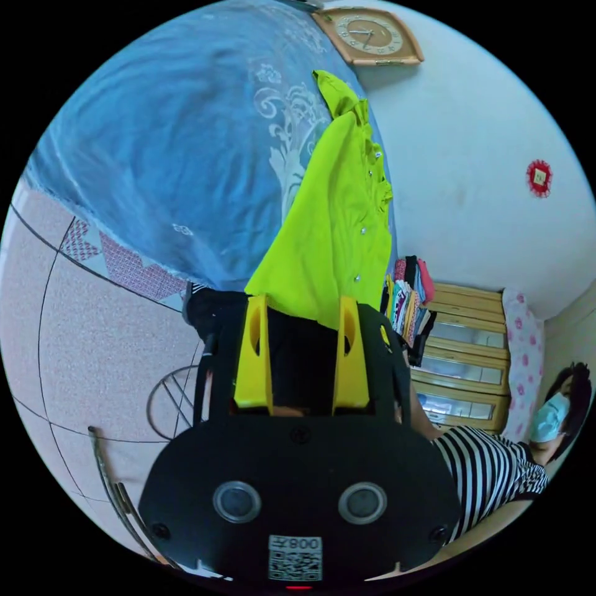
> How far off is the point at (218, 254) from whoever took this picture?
The camera is 169 millimeters from the point at (218, 254).
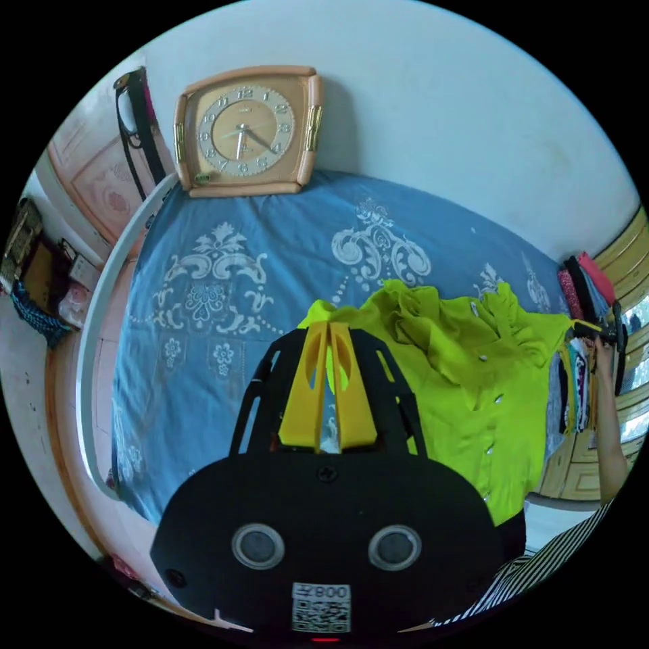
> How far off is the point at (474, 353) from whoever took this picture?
The camera is 356 millimeters from the point at (474, 353).
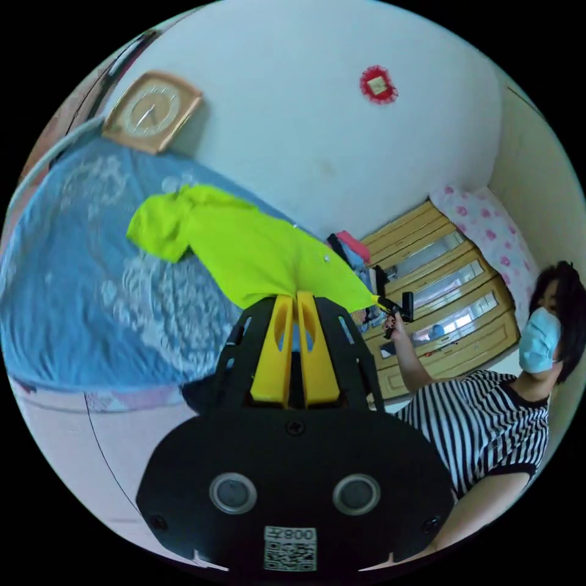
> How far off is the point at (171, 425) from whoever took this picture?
The camera is 563 millimeters from the point at (171, 425).
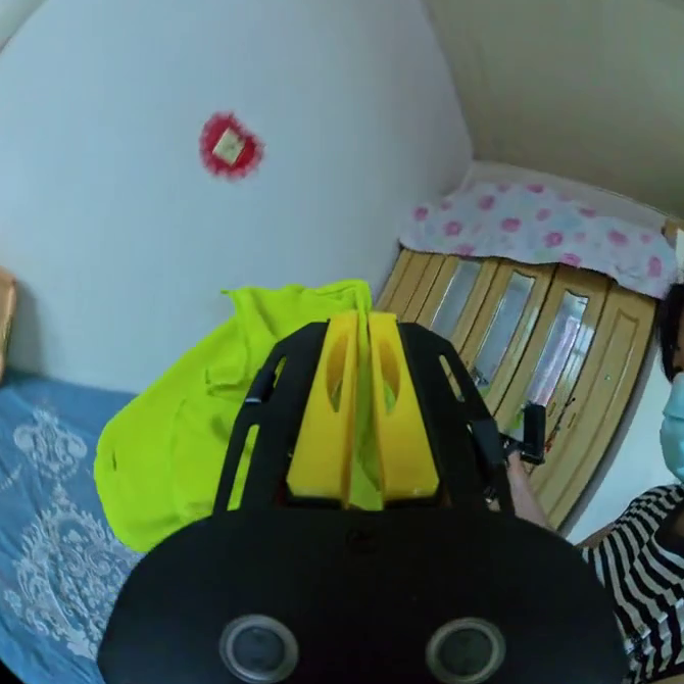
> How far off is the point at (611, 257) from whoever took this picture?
The camera is 1159 millimeters from the point at (611, 257).
